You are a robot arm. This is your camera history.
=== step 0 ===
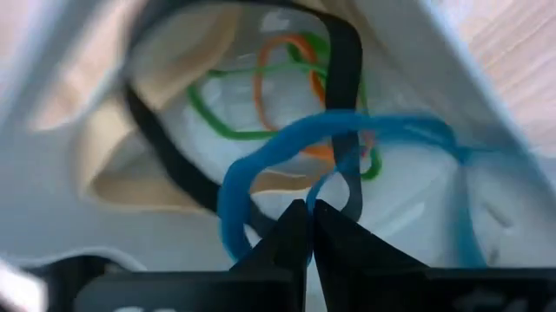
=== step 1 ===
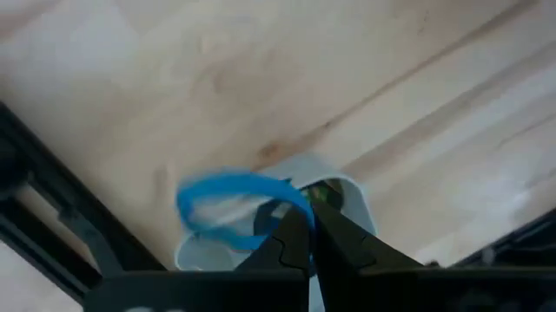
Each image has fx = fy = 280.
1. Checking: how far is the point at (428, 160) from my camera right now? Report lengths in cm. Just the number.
28
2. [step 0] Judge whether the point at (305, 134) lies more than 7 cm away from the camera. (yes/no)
Yes.
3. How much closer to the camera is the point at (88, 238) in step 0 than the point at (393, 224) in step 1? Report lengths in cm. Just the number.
11
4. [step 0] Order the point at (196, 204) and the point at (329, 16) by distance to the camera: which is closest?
point at (329, 16)
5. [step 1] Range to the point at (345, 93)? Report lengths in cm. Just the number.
25
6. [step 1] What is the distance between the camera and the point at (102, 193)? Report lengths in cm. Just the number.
25
